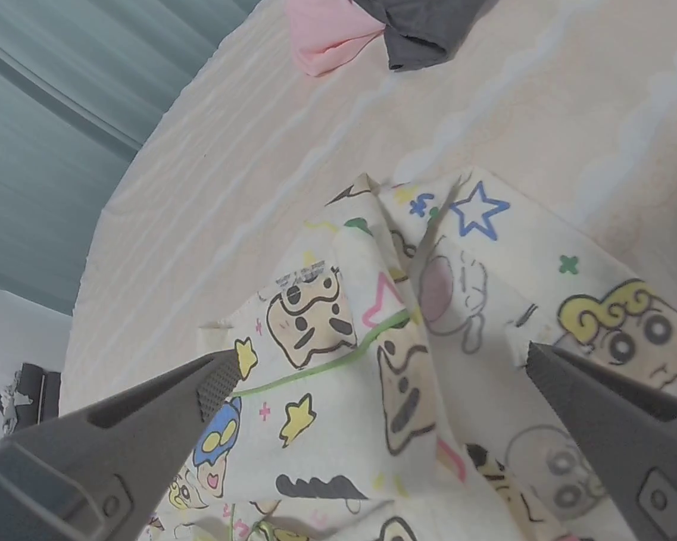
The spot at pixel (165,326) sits 303 mm from the camera.
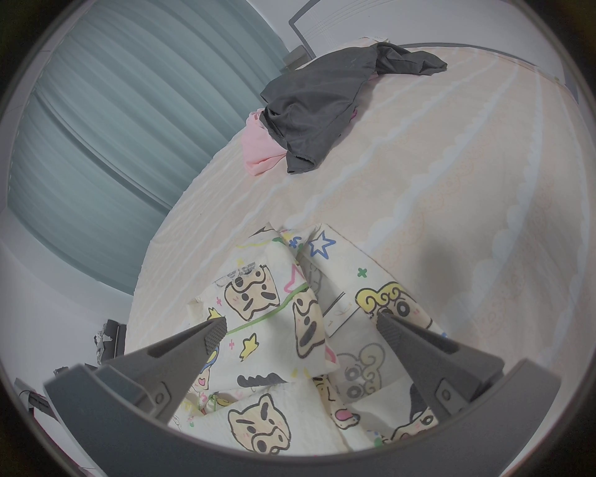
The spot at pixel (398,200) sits 118 mm from the camera.
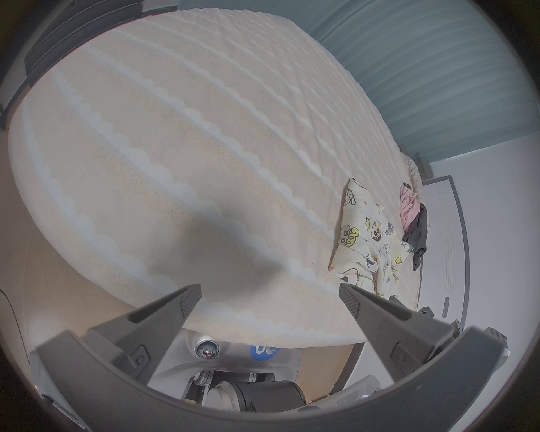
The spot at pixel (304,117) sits 240 mm from the camera.
